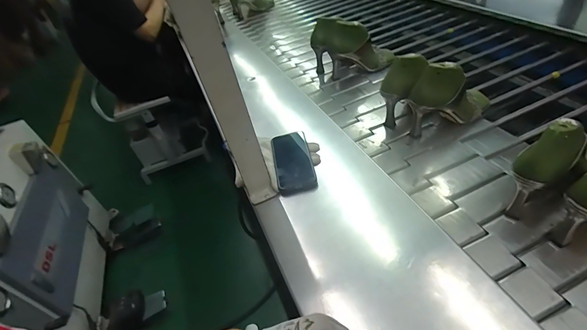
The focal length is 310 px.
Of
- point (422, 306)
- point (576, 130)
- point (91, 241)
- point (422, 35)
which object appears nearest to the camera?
point (422, 306)

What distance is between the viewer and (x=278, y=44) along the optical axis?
4.455 ft

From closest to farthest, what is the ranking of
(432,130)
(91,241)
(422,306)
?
(422,306) → (432,130) → (91,241)

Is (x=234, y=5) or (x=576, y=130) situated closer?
(x=576, y=130)

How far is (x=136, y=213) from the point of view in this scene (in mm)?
1581

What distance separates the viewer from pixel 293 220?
556mm

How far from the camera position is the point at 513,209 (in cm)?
52.0

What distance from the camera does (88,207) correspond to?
60.32 inches

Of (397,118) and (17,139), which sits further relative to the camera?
(17,139)

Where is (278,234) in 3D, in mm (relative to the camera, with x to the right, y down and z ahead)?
(-25, 118, 530)

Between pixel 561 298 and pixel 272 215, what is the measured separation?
0.433 meters

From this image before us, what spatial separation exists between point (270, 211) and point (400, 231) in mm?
227

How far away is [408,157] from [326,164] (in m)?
0.184

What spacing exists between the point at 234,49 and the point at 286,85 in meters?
0.579

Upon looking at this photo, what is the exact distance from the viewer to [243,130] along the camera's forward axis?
0.519m

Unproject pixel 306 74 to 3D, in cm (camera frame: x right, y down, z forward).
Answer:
(4.1, -29.5, 102.9)

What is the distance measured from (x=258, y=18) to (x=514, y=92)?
4.143 feet

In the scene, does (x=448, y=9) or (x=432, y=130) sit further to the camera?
(x=448, y=9)

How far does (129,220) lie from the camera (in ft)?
5.199

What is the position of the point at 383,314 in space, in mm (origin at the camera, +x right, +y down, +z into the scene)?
(116, 192, 405)

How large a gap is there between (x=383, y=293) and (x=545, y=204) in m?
0.355

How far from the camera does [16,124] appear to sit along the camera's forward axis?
1358mm

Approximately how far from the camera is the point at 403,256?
45.7 centimetres
